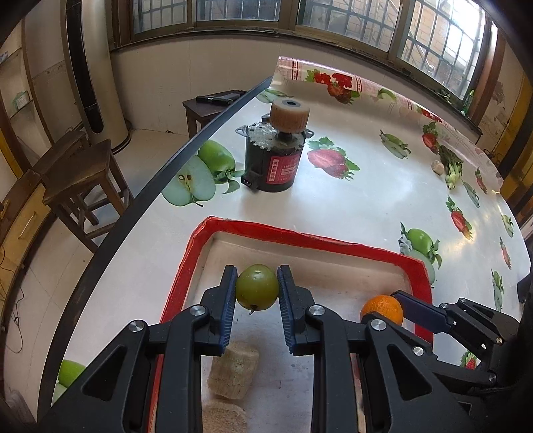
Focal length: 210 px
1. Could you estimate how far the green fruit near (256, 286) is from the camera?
0.104 meters.
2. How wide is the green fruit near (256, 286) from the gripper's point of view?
0.026 meters.
